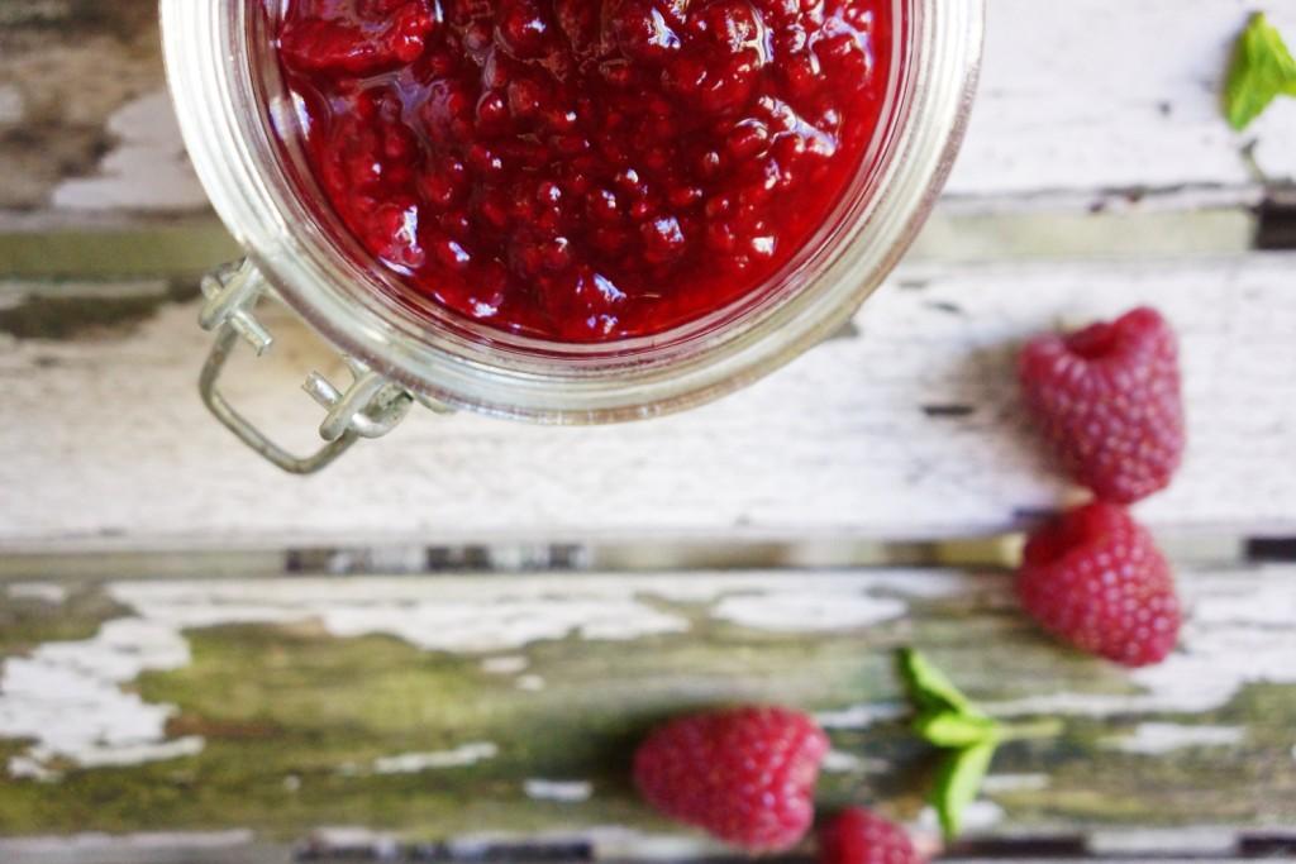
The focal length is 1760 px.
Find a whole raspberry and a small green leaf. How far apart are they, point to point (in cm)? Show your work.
Whole raspberry: at (737, 773), depth ~ 22.7 cm
Small green leaf: at (961, 786), depth ~ 23.5 cm
Gap across the image ~ 3.1 cm
Depth gap = 23.5 - 22.7 = 0.8 cm
Straight-line distance = sqrt(gap across the image**2 + depth gap**2) = sqrt(3.1**2 + 0.8**2) = 3.2 cm
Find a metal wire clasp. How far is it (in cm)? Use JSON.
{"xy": [343, 406], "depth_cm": 19.1}
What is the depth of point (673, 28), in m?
0.178
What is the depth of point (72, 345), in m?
0.228
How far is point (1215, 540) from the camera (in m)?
0.240
